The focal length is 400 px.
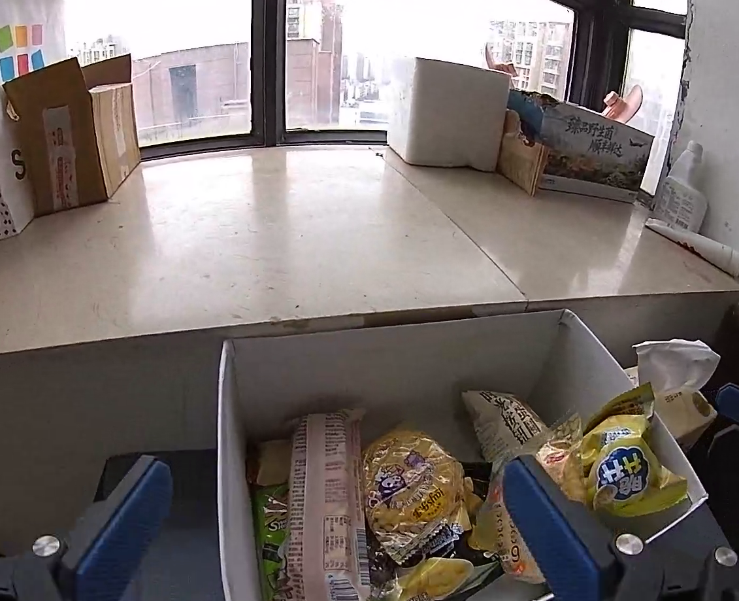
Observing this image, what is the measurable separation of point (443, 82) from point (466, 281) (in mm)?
390

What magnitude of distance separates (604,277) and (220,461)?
0.397 m

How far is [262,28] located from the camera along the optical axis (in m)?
0.584

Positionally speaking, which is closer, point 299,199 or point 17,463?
point 17,463

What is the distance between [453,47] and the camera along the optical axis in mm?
713

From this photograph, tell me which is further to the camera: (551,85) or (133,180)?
(551,85)

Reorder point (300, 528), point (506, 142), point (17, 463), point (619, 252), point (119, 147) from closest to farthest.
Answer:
point (300, 528)
point (17, 463)
point (619, 252)
point (119, 147)
point (506, 142)

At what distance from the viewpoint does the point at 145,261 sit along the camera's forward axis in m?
0.324

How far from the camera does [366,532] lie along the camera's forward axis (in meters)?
0.241

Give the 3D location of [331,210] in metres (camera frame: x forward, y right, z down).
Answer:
(0.435, -0.041, -0.099)

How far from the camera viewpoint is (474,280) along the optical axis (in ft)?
1.105

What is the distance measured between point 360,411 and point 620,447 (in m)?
0.196

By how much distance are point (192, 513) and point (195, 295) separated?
173mm

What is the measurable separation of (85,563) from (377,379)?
0.861 ft

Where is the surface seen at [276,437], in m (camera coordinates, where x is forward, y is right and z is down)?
(0.311, -0.076, 0.113)

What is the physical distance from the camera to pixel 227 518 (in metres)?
0.159

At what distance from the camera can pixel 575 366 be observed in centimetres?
31.9

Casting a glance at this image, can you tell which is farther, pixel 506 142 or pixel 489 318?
pixel 506 142

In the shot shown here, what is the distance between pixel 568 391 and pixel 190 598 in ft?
1.163

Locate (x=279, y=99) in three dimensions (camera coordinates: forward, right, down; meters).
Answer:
(0.671, -0.159, -0.380)

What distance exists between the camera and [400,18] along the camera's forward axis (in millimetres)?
657

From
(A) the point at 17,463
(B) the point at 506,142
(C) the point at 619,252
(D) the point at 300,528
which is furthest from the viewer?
(B) the point at 506,142

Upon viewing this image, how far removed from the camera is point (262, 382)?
282mm
